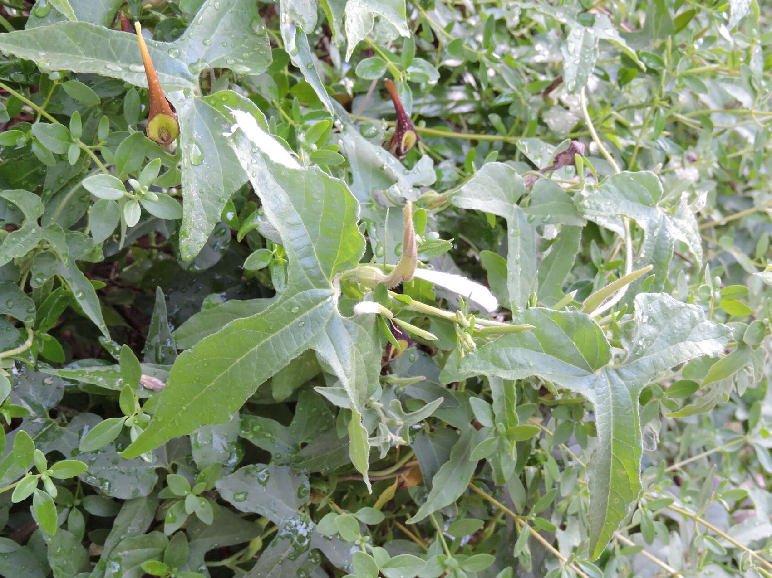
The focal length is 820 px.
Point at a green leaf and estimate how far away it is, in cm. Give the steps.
Position in the image: (602, 382)
Endpoints: (591, 552), (639, 296)
Apparent span = sqrt((639 - 591)^2 + (552 - 296)^2) = 260 px
Physical span ≈ 6.8 cm
Depth = focal length * physical span / apparent span = 820 * 6.8 / 260 = 21.4 cm
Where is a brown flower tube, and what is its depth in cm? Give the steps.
Position in the image: (157, 103)
Endpoints: (138, 21), (169, 151)
Apparent span = sqrt((169 - 138)^2 + (151 - 21)^2) = 134 px
Physical span ≈ 3.7 cm
Depth = focal length * physical span / apparent span = 820 * 3.7 / 134 = 22.6 cm
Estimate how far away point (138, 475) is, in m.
0.246
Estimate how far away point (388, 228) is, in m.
0.266
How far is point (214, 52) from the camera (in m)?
0.238
